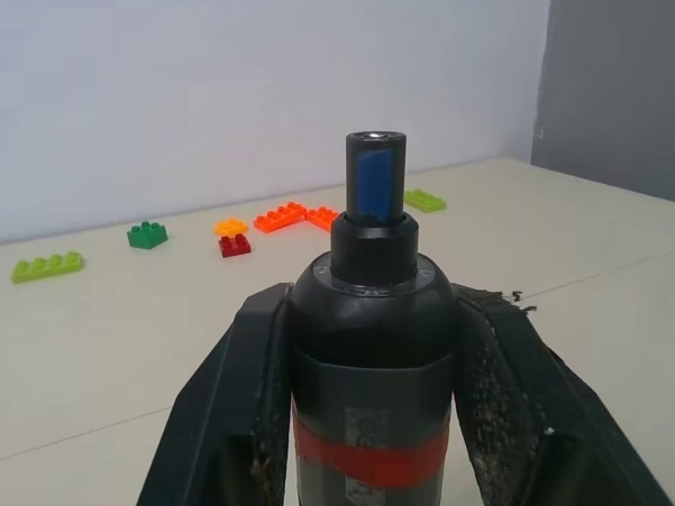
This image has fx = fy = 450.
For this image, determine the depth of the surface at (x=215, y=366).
Roughly 6.9 cm

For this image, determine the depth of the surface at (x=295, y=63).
Roughly 60.5 cm

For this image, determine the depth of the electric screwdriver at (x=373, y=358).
Roughly 7.6 cm

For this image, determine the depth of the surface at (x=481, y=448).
Roughly 7.5 cm

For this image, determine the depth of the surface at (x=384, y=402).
Roughly 7.8 cm

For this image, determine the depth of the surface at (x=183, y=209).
Roughly 61.7 cm

